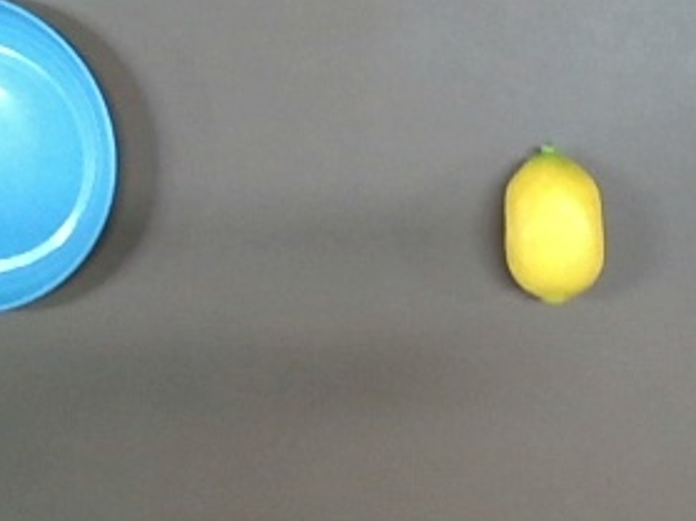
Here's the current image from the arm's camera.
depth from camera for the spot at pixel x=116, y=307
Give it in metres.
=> 0.650m
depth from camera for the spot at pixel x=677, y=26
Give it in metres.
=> 0.556m
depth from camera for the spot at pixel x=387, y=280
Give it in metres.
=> 0.615m
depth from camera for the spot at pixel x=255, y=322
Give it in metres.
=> 0.635m
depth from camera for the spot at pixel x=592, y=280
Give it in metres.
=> 0.544m
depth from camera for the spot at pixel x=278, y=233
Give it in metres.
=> 0.623m
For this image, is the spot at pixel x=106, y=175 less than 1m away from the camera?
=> yes
